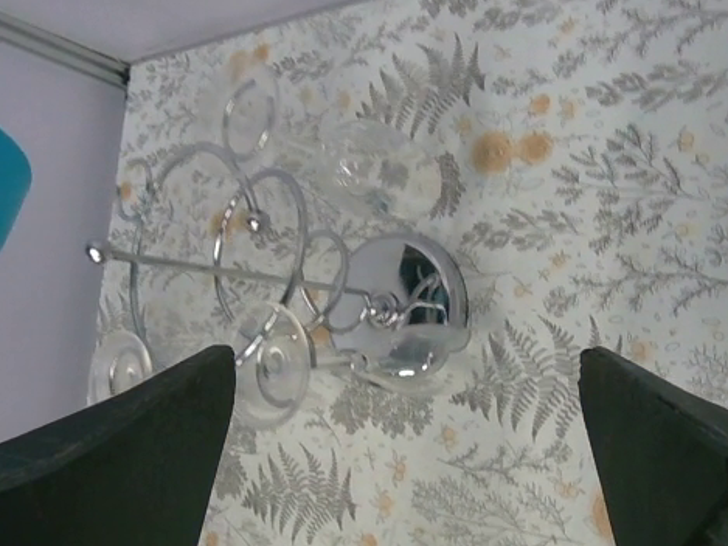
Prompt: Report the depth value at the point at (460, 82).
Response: 569 mm

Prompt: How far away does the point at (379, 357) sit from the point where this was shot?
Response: 562 mm

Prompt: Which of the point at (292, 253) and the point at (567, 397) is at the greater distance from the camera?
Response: The point at (292, 253)

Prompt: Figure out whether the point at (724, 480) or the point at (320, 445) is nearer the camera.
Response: The point at (724, 480)

